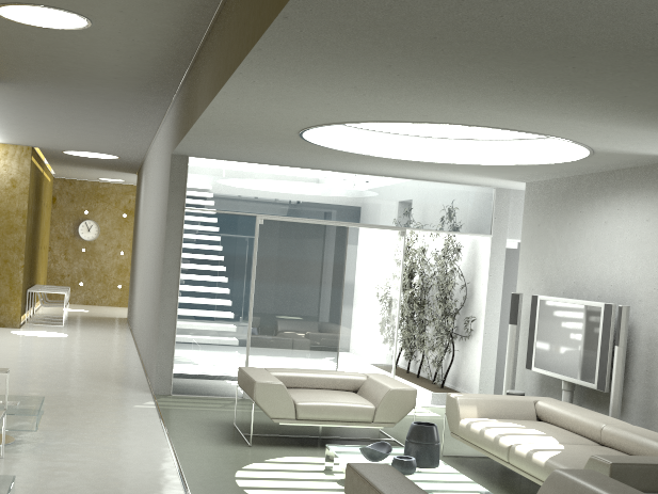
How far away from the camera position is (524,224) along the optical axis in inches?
419

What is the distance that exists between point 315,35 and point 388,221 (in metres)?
6.73

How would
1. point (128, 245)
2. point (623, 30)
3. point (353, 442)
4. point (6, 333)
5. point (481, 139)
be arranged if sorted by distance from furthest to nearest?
point (128, 245), point (6, 333), point (481, 139), point (353, 442), point (623, 30)

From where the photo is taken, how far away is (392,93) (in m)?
5.88

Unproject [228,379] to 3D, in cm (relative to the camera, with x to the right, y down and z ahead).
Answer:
(-115, 152, 1076)

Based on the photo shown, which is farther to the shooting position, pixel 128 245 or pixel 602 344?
pixel 128 245

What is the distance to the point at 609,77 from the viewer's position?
4953mm

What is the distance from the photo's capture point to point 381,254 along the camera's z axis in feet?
36.5

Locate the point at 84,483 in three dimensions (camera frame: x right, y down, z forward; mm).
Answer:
(-1666, 1614, 6360)

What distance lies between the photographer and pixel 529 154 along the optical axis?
8.91m

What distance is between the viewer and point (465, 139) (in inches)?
365

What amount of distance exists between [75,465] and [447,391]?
618cm

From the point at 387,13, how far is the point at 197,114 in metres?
3.90

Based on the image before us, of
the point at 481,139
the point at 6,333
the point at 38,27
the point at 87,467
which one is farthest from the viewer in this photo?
the point at 6,333

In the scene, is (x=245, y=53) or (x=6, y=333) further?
(x=6, y=333)

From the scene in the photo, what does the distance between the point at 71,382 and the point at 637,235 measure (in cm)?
650

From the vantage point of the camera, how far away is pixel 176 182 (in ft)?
34.8

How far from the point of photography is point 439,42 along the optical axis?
448cm

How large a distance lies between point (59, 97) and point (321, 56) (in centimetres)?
690

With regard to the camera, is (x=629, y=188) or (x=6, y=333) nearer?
(x=629, y=188)

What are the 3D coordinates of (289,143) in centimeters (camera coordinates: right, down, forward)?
(-37, -95, 880)

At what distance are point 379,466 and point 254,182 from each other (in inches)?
247

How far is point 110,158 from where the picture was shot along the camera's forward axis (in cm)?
1824
